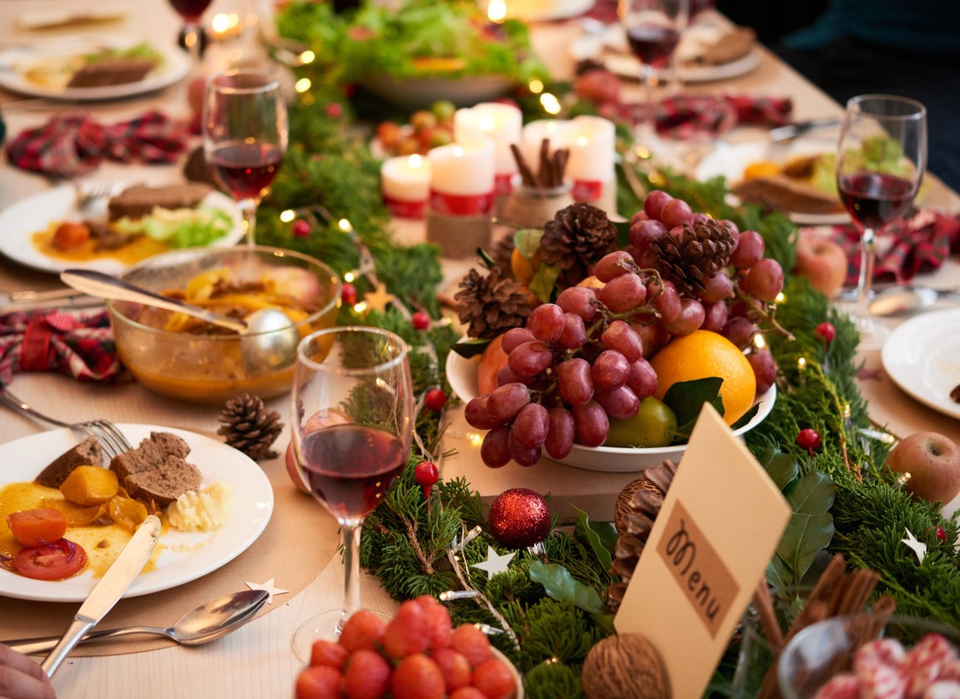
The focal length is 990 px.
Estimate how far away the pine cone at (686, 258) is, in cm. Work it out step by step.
Edge pixels: (733, 224), (680, 293)
Real size parallel to the image plane ≈ 8.9 cm
Apparent size = √((733 - 680)² + (293 - 224)²) = 87 px
Depth = focal length × real size / apparent size = 990 × 8.9 / 87 = 101.3 cm
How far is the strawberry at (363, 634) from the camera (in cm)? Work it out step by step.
Edge pixels: (365, 609), (350, 653)
Real size parallel to the image plane ≈ 3.1 cm
Apparent size = √((365 - 350)² + (653 - 609)²) = 46 px
Depth = focal length × real size / apparent size = 990 × 3.1 / 46 = 66.7 cm
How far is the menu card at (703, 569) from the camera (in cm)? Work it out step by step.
Edge pixels: (708, 404), (672, 698)
Real size parallel to the image plane ≈ 20.9 cm
Apparent size = √((708 - 672)² + (698 - 404)²) = 296 px
Depth = focal length × real size / apparent size = 990 × 20.9 / 296 = 69.9 cm
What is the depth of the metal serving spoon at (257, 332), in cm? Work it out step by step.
Edge pixels: (61, 279), (297, 329)
Real size parallel to the image plane ≈ 28.9 cm
Apparent size = √((297 - 61)² + (329 - 279)²) = 241 px
Depth = focal length × real size / apparent size = 990 × 28.9 / 241 = 118.7 cm
